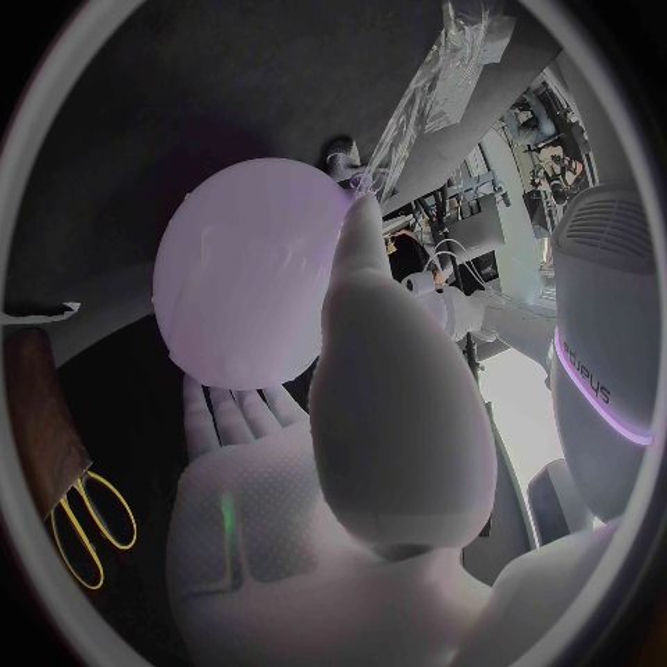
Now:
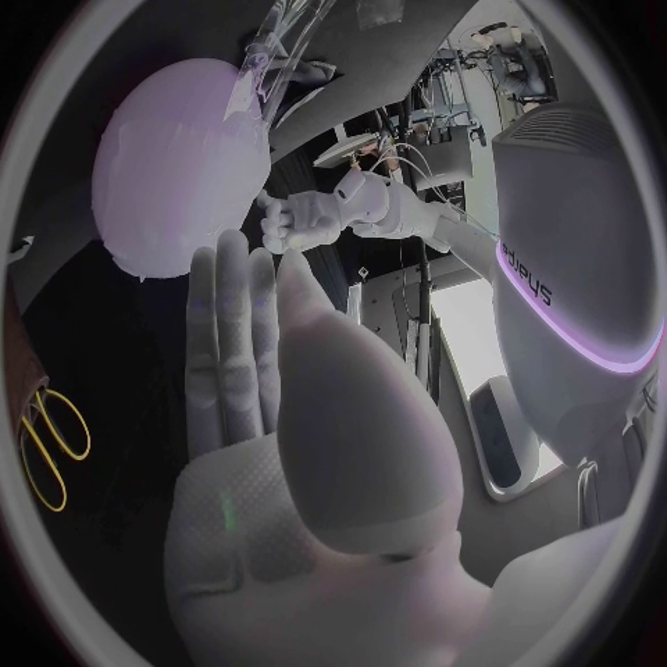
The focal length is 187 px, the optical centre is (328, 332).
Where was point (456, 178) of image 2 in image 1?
[487, 248]
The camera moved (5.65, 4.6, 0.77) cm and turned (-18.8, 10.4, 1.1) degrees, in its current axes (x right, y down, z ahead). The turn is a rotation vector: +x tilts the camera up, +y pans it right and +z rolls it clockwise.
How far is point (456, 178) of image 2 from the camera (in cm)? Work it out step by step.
Match in image 1: (487, 248)
Lens distortion: too large to triangulate
Depth ~ 100.3 cm
